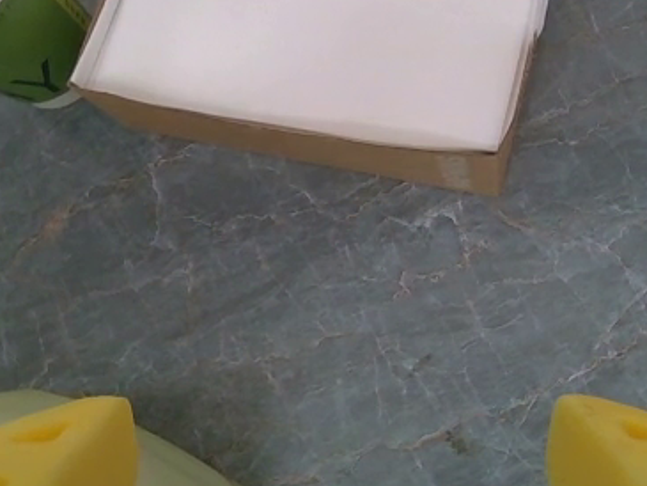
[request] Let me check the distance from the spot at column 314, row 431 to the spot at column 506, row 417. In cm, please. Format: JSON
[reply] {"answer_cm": 8.5}
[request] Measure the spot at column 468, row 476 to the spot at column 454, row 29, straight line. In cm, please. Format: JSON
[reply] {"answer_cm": 19.2}
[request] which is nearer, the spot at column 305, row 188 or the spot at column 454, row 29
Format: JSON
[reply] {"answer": "spot at column 454, row 29"}
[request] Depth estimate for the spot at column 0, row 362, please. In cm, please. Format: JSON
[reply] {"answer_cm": 37.1}
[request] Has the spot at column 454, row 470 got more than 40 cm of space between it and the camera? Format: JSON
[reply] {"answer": false}
